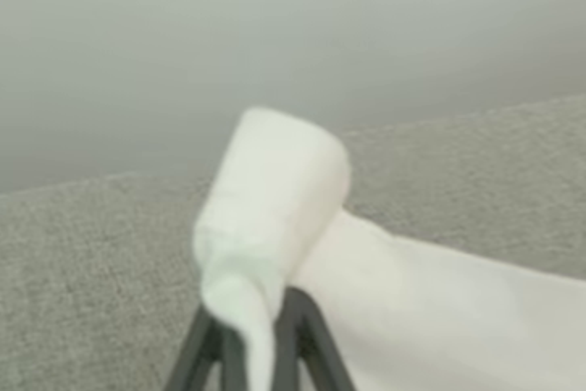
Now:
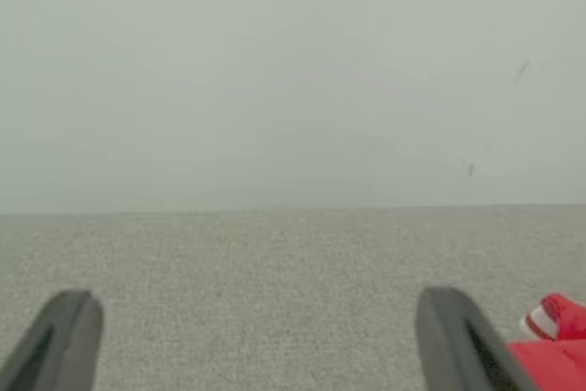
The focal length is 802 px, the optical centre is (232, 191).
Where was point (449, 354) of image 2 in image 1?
moved
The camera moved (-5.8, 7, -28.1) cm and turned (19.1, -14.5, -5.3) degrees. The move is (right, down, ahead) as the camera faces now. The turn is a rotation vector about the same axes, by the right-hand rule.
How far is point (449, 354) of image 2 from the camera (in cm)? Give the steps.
Same point in image 1: it moved, so can't triangulate
Depth by eye ~ 8.8 cm
